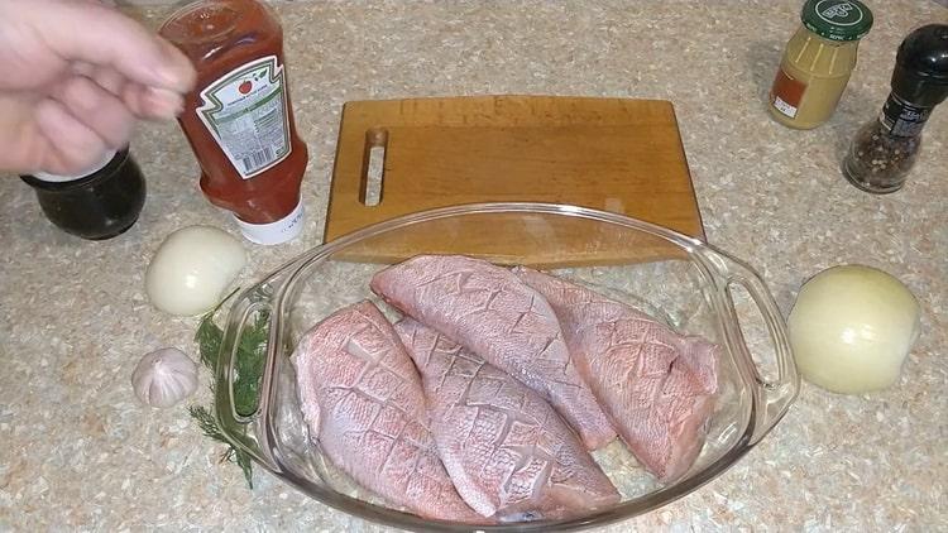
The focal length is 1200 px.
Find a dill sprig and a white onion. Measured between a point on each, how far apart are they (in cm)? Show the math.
Dill sprig: at (242, 379), depth ≈ 79.1 cm
White onion: at (853, 329), depth ≈ 80.7 cm
Difference in the image plane ≈ 40.9 cm
Depth difference = 80.7 - 79.1 = 1.6 cm
Straight-line distance = √(difference in the image plane² + depth difference²) = √(40.9² + 1.6²) = 40.9 cm
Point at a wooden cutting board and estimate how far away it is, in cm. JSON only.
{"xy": [511, 172], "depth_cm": 95.1}
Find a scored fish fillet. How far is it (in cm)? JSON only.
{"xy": [497, 329], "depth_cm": 80.1}
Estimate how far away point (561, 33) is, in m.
1.10
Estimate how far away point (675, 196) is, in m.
0.93
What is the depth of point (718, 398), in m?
0.79
